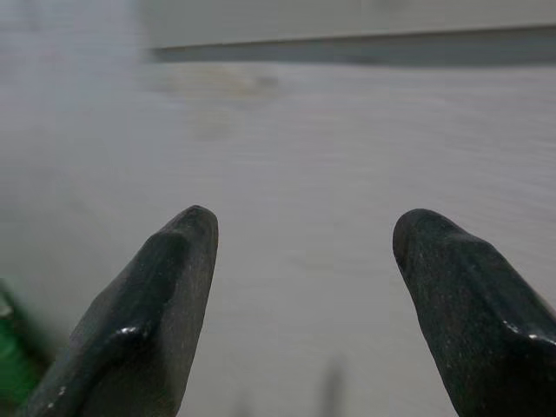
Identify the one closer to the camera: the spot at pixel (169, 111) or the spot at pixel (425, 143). The spot at pixel (425, 143).
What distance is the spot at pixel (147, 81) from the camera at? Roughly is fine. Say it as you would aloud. Twenty-one centimetres.
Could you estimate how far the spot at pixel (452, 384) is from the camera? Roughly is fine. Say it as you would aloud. Seven centimetres.
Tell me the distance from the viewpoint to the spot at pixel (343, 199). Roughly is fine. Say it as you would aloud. Seventeen centimetres.
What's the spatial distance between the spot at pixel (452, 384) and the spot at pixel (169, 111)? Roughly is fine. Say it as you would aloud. Nineteen centimetres.
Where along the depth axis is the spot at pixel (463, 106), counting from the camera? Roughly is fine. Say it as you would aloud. Twelve centimetres.
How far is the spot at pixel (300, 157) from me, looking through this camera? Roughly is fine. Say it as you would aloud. Seventeen centimetres.
